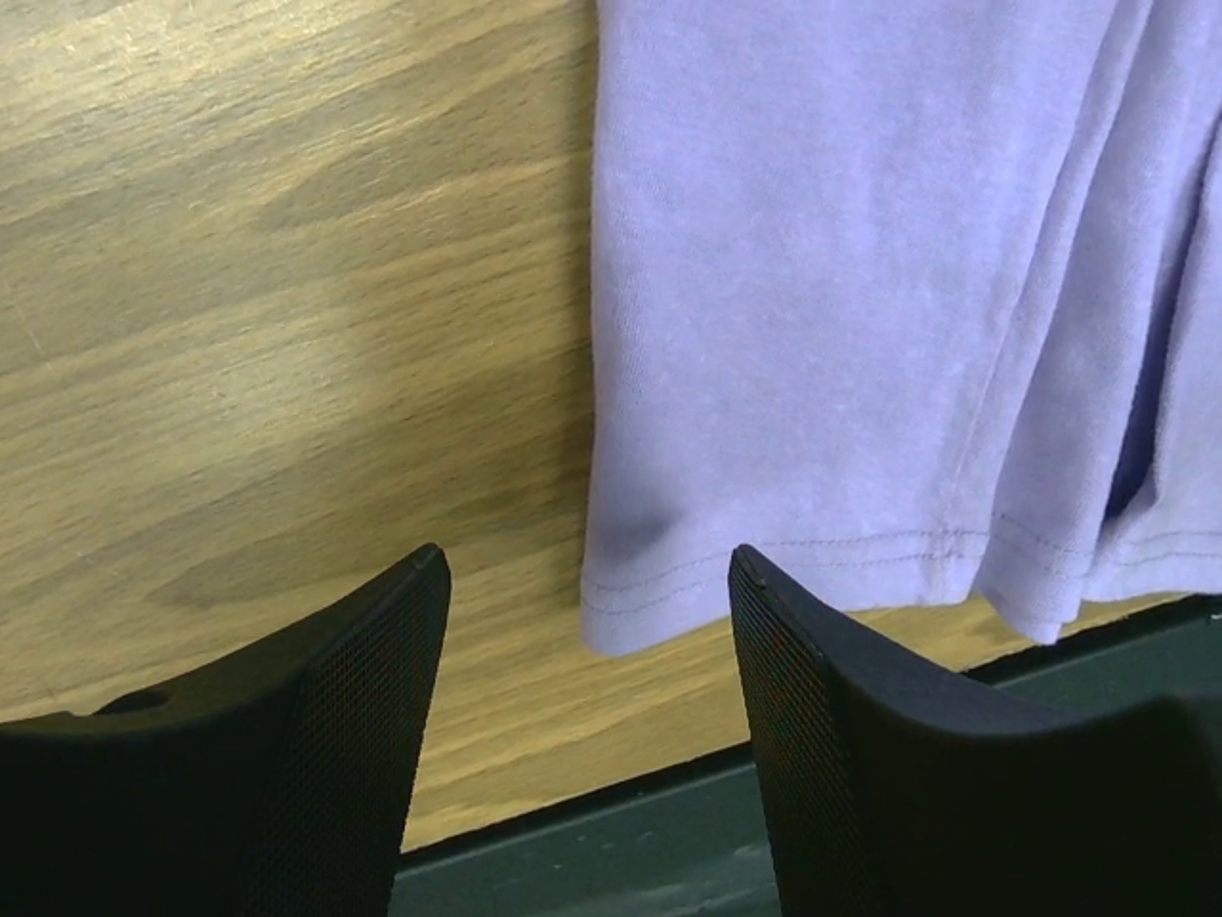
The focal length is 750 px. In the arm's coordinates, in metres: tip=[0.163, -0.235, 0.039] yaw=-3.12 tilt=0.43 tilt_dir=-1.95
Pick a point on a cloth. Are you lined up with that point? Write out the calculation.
Cloth: at (909, 243)
Going straight down, the gripper lands at: (567, 493)
Error right in the picture: about 0.072 m
Error up in the picture: about 0.055 m
Picture right, in the arm's axes = (cos(yaw), sin(yaw)) = (cos(-3.12), sin(-3.12)) = (-1.000, -0.022)
Picture up, in the arm's axes = (-sin(yaw), cos(yaw)) = (0.022, -1.000)
Move = error right * picture right + error up * picture up = 0.072 * (-1.000, -0.022) + 0.055 * (0.022, -1.000) = (-0.071, -0.057) m
New position = tip + move = (0.163, -0.235) + (-0.071, -0.057) = (0.092, -0.292) m
Distance to move = sqrt((-0.071)^2 + (-0.057)^2) = 0.091 m
Lined up (within 0.02 m)? 0.091 >= 0.02, so no
